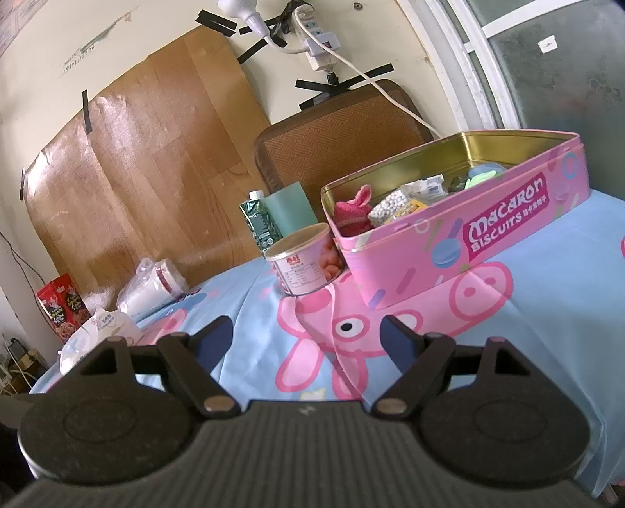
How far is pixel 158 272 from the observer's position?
1.698ft

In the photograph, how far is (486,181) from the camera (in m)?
0.185

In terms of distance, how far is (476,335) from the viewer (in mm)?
147

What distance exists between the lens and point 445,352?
2.85 inches

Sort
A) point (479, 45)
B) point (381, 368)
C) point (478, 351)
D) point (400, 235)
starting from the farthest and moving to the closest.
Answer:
point (479, 45) → point (400, 235) → point (381, 368) → point (478, 351)

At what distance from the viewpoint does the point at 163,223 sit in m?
0.596

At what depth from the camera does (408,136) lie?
0.537 m

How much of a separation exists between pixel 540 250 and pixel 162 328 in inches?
19.52

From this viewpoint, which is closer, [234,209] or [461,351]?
[461,351]

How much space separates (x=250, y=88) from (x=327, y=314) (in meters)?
0.472

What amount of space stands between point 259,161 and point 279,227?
144 millimetres

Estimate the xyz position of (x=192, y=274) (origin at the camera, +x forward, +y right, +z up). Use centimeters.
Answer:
(62.8, -25.4, -6.8)

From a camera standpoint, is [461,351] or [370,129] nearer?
[461,351]

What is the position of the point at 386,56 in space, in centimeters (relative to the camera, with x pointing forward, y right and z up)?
(51.5, 18.2, 41.6)

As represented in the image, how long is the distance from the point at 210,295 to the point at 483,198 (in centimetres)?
42.0

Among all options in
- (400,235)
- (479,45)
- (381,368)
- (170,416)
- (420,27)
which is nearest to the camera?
(170,416)

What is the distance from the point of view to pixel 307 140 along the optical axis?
540 mm

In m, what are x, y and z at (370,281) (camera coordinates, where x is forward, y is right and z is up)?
(0.217, 0.052, -0.028)

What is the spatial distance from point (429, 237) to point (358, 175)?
11.74 inches

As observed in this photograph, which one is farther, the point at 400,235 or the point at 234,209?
the point at 234,209

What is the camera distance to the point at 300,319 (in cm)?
25.4

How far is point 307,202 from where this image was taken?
1.715 ft

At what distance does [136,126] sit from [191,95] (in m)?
0.148
